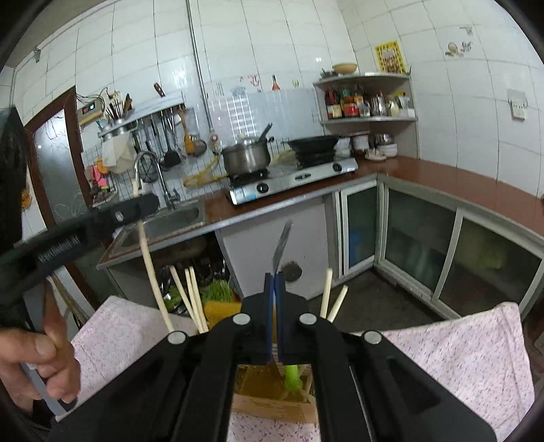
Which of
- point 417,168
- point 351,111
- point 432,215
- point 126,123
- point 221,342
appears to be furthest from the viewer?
point 351,111

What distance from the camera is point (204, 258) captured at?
4.356ft

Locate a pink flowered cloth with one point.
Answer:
(459, 357)

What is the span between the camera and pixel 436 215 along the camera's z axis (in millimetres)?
770

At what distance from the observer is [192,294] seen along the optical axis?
0.212 m

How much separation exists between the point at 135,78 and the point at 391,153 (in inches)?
74.36

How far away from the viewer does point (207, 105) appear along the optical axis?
112.1 centimetres

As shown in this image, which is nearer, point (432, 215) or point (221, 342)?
point (221, 342)

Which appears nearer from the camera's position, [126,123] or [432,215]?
[432,215]

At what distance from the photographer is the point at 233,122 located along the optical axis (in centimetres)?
122.9

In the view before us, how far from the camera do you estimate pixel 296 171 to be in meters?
0.993

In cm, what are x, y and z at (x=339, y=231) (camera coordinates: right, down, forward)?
(35.8, 3.9, 108.8)

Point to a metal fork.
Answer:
(282, 245)

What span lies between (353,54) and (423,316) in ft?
6.887

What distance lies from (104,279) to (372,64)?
2.843m

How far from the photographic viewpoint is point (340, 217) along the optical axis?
1056 millimetres

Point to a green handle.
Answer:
(292,377)

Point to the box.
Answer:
(272, 405)

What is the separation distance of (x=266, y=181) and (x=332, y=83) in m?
1.006

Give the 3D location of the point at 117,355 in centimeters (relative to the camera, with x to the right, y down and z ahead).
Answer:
(-33.7, 28.7, 29.1)

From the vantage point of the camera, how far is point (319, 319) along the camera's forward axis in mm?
78
